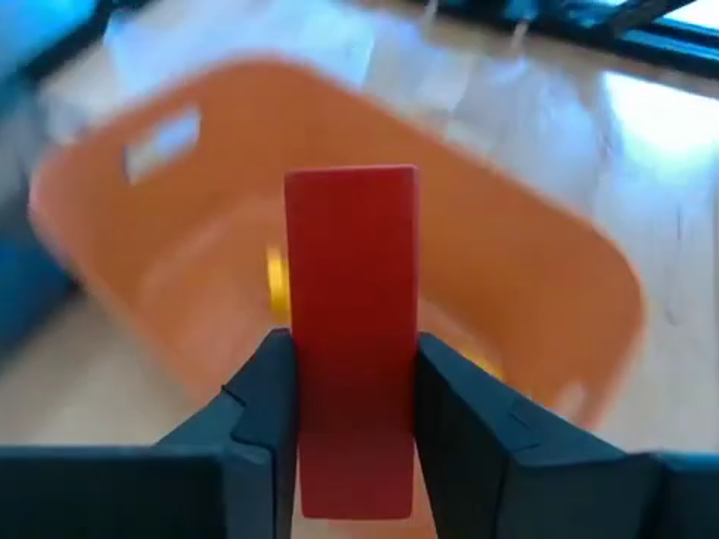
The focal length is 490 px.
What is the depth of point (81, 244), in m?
0.300
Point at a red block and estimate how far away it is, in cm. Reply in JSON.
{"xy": [352, 204], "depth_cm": 9.0}
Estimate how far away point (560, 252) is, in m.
0.271
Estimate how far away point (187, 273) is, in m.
0.376
